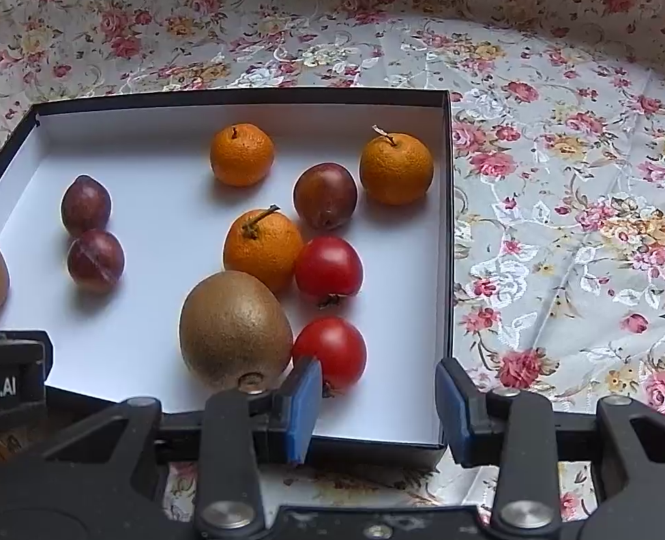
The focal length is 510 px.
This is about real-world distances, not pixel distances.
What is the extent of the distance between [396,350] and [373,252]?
0.061 m

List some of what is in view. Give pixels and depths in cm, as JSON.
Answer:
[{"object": "box", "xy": [446, 232], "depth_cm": 24.9}, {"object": "floral cloth", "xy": [606, 206], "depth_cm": 28.4}]

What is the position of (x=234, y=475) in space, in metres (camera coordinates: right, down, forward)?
(-0.015, 0.030, 0.068)

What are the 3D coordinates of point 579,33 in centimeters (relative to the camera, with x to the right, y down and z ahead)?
(22.9, -22.3, 40.0)

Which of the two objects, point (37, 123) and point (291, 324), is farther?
point (37, 123)

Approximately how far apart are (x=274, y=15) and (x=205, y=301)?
1.143 feet

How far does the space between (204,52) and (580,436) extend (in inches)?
18.35

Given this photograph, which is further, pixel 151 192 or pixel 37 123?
pixel 37 123

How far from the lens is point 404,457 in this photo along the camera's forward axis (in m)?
0.198

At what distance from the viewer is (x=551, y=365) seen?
231mm

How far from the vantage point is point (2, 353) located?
0.294 feet

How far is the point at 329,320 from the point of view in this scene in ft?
0.764

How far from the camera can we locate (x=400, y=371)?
0.239 m

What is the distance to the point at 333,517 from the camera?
0.059 metres

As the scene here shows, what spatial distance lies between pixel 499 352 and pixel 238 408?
180mm

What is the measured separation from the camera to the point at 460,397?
0.105 metres

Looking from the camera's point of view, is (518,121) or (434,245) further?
(518,121)

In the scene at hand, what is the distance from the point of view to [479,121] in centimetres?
34.0
